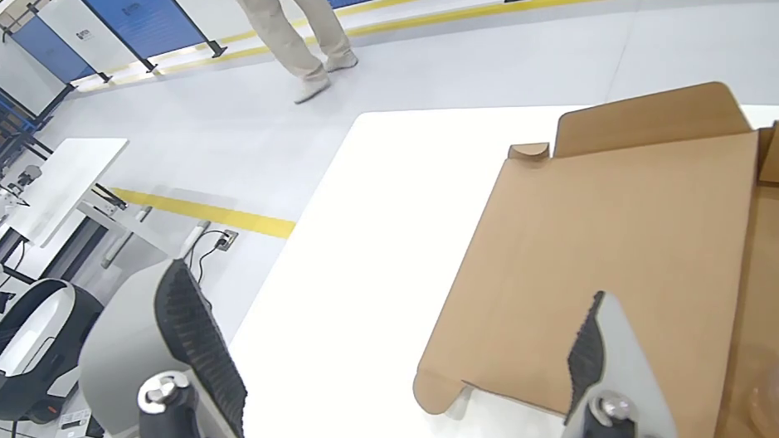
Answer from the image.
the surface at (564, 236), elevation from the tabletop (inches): 0.8
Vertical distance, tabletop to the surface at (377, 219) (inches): 0.0
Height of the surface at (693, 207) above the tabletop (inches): 2.1
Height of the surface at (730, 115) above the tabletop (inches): 2.9
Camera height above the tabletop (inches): 16.5
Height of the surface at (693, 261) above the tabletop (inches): 2.2
